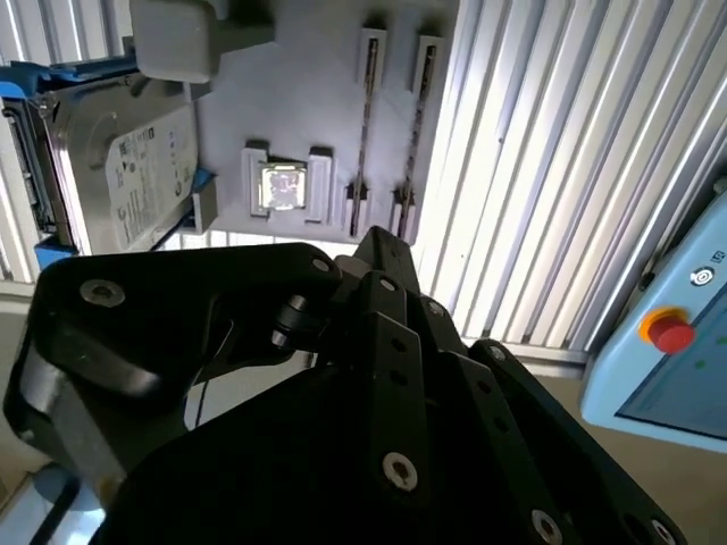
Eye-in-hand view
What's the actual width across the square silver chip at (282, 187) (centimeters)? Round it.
The square silver chip at (282, 187): about 4 cm.
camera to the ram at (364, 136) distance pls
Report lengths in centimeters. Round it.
It's about 32 cm away.
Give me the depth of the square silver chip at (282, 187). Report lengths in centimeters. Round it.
34 cm.
